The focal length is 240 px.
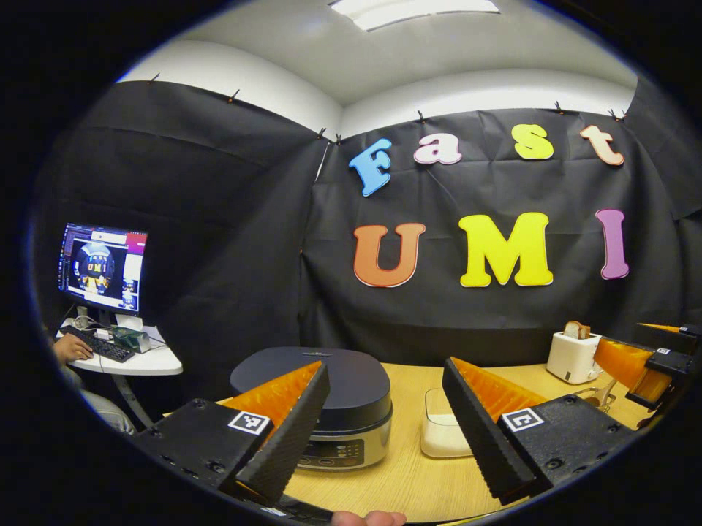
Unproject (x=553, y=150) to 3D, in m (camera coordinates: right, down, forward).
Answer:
(0.740, -0.507, 0.523)

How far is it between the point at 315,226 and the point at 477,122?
95.4 centimetres

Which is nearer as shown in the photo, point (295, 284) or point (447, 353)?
point (447, 353)

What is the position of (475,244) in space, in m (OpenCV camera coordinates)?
(0.417, -0.074, 0.698)

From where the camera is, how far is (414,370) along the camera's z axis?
2.257 feet

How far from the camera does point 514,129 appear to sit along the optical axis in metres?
0.631

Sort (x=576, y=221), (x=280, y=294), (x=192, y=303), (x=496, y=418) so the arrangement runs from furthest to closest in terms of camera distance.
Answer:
1. (x=280, y=294)
2. (x=192, y=303)
3. (x=576, y=221)
4. (x=496, y=418)

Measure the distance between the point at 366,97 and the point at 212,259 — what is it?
1.981 m

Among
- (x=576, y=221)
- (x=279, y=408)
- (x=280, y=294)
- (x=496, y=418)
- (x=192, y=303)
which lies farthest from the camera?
(x=280, y=294)

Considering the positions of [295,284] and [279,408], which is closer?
[279,408]

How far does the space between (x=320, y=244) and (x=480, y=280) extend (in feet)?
2.318

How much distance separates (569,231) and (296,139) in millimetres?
1315

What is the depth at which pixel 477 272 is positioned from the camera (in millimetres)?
684

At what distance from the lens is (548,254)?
536 millimetres

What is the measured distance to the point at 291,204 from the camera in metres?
1.082

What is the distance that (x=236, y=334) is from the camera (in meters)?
0.868

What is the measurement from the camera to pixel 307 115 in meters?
1.472

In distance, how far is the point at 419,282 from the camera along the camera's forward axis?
0.803m

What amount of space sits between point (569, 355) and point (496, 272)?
39.0cm

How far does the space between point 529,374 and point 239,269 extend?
3.794 feet

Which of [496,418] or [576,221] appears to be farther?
[576,221]

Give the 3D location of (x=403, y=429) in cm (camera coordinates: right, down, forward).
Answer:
(8.1, 36.0, 32.6)

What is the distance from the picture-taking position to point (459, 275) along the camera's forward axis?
0.723 m
